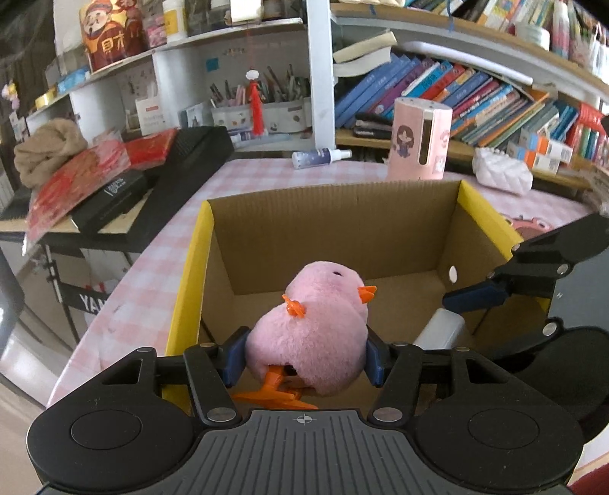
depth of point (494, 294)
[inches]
Around 6 inches

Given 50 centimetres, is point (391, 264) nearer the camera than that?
Yes

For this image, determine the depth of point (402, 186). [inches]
Around 9 inches

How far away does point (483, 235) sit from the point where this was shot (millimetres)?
Around 207 millimetres

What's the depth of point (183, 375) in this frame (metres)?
Around 0.09 metres

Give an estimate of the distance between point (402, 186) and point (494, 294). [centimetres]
Around 13 centimetres

